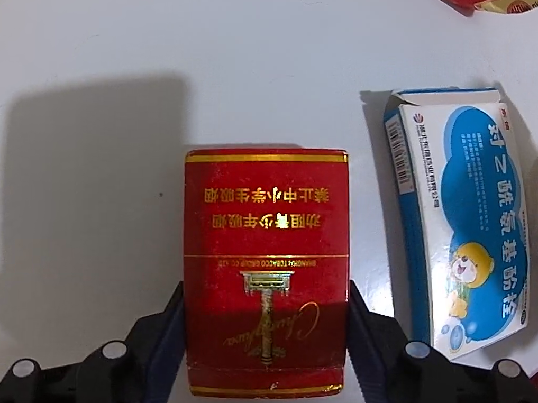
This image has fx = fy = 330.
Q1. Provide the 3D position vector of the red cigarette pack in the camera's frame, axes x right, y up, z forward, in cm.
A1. (0.0, -1.4, 10.2)

